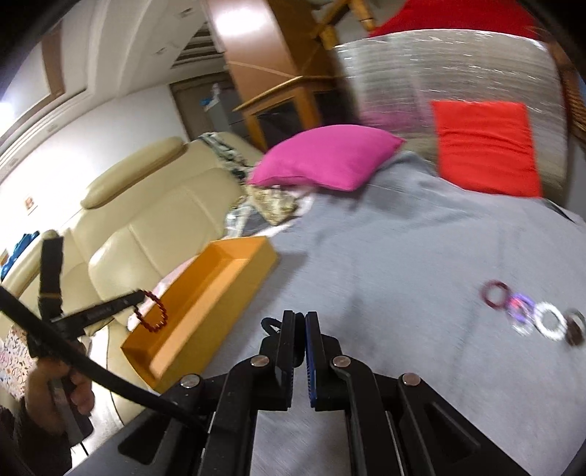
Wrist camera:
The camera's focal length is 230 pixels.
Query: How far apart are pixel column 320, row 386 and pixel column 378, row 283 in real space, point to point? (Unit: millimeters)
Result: 299 mm.
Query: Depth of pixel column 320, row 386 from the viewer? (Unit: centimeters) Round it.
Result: 7 cm.
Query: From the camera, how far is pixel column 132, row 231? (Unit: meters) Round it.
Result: 0.61 m.
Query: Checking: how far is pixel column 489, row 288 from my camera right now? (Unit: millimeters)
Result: 242 mm.
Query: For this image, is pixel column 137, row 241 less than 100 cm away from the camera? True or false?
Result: True.
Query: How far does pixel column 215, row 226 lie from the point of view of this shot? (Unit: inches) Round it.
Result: 30 in.
